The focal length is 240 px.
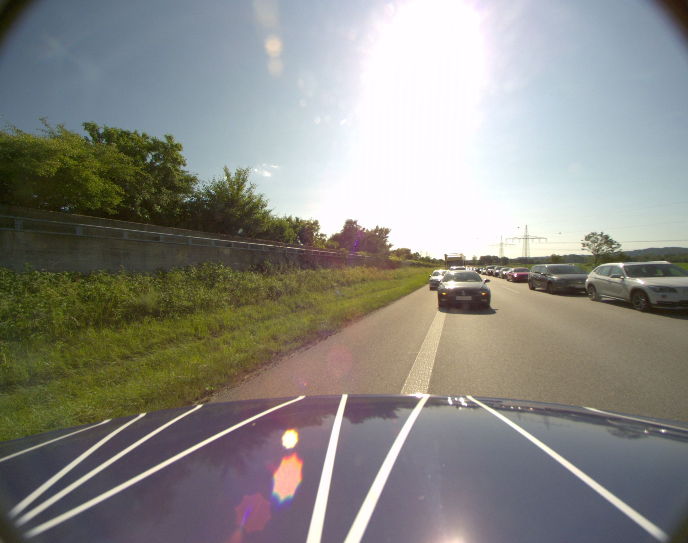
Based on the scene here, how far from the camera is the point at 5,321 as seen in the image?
4.05 metres

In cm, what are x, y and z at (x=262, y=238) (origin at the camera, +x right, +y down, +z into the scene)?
(-425, -182, 1232)

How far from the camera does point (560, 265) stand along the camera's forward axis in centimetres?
7327

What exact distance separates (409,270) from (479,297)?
1230 inches

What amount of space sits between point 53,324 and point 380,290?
15.8m

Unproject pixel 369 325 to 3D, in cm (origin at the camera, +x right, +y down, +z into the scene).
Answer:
(72, 157, 734)

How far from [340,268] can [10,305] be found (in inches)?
595

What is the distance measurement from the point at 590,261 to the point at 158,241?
7149 centimetres

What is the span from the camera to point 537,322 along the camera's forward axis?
23.3ft

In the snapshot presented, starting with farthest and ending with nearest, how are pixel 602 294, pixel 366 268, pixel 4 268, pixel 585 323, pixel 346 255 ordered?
pixel 366 268, pixel 346 255, pixel 602 294, pixel 585 323, pixel 4 268

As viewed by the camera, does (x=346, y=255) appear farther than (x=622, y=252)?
No

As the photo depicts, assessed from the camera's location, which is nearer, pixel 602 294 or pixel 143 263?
pixel 143 263

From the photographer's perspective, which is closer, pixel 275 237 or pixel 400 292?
pixel 275 237

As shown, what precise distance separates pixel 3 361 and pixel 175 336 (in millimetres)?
2290

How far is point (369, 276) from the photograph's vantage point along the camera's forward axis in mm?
20827

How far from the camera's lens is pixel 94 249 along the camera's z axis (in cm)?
592

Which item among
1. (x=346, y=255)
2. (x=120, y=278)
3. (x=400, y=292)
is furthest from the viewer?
(x=346, y=255)

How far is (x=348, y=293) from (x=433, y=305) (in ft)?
16.8

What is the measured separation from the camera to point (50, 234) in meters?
5.28

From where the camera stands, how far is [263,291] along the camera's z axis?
31.5 feet

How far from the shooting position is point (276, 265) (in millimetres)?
12006

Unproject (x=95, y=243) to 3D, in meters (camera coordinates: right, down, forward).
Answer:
(-5.89, -0.72, 5.69)

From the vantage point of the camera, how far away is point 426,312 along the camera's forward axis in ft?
30.5
